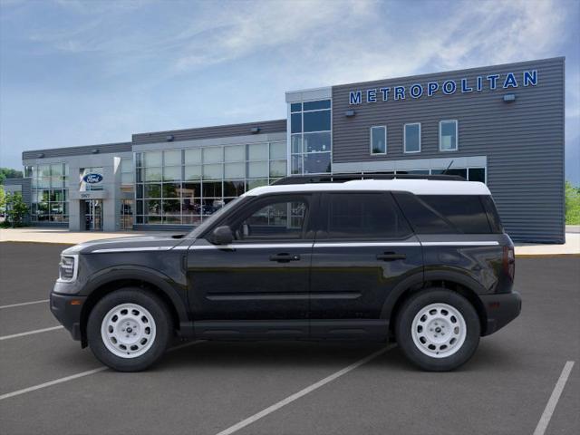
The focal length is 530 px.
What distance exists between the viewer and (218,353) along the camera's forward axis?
19.5 ft

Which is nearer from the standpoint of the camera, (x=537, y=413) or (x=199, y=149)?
(x=537, y=413)

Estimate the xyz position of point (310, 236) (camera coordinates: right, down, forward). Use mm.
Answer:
(203, 194, 5293)

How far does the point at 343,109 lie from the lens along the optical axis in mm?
28062

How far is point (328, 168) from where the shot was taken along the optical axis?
94.6 ft

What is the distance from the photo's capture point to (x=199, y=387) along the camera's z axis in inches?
187

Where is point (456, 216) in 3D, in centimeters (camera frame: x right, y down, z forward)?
(168, -1, 538)

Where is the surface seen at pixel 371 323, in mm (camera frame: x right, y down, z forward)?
(793, 1033, 5191)

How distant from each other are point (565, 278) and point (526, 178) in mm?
12862

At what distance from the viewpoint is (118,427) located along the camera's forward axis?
3.85 meters

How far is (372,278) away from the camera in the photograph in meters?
5.18

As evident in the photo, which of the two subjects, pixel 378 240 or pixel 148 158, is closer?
pixel 378 240

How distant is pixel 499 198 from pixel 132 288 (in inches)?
873

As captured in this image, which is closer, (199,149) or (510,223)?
(510,223)

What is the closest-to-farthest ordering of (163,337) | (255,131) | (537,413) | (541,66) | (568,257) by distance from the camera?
(537,413)
(163,337)
(568,257)
(541,66)
(255,131)

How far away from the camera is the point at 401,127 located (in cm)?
2667

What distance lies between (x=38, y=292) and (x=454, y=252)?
847 cm

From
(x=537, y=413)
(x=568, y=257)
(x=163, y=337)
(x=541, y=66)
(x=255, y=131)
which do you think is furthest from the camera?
(x=255, y=131)

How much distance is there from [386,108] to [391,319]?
2291 centimetres

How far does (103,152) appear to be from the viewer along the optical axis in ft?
143

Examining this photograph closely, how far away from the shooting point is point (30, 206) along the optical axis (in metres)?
48.8

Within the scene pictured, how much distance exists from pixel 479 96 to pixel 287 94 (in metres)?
10.2

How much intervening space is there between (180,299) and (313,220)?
1.52 metres
